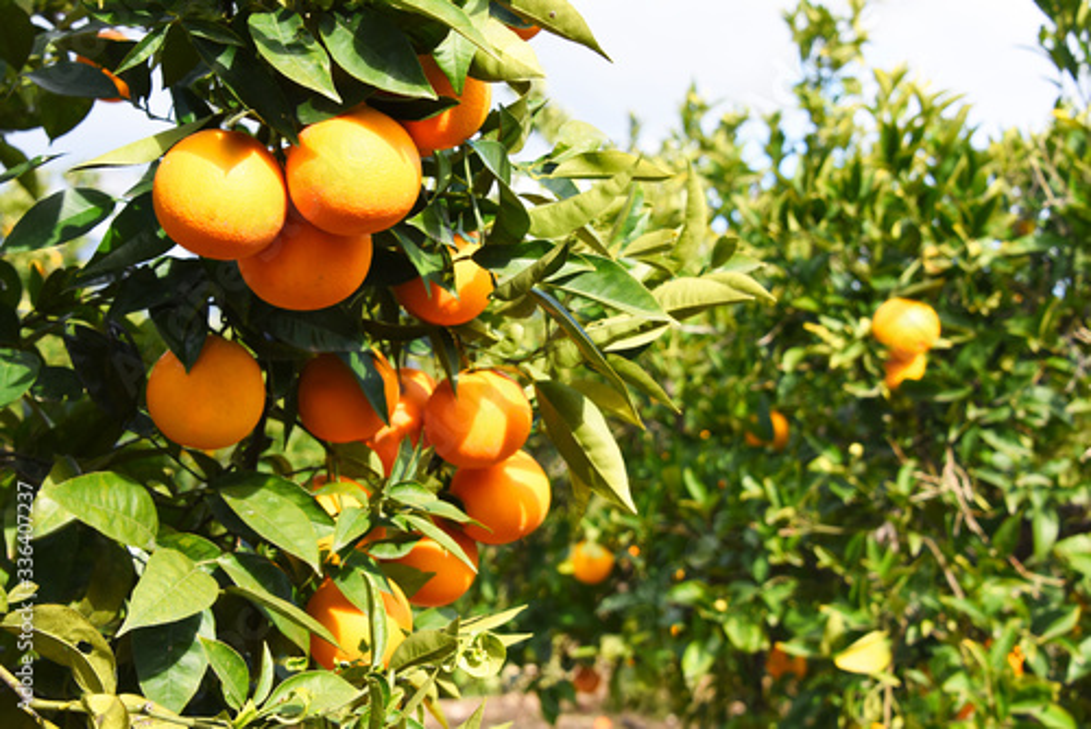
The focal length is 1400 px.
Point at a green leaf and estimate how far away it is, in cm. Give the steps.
Pixel: (142, 147)
Edge pixels: (73, 169), (210, 118)
Size in pixels = √((210 − 73)² + (169 − 118)²) = 146 px
Actual size ≈ 8.2 cm
Distance = focal length × actual size ÷ size in pixels = 1400 × 8.2 ÷ 146 = 78.6 cm
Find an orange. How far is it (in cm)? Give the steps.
Pixel: (308, 267)
Edge pixels: (243, 276), (369, 258)
Size in pixels = √((369 − 243)² + (276 − 258)²) = 127 px
Actual size ≈ 7.2 cm
Distance = focal length × actual size ÷ size in pixels = 1400 × 7.2 ÷ 127 = 79.4 cm
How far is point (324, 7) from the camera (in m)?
0.770
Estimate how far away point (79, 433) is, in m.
0.957
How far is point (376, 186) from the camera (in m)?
0.752
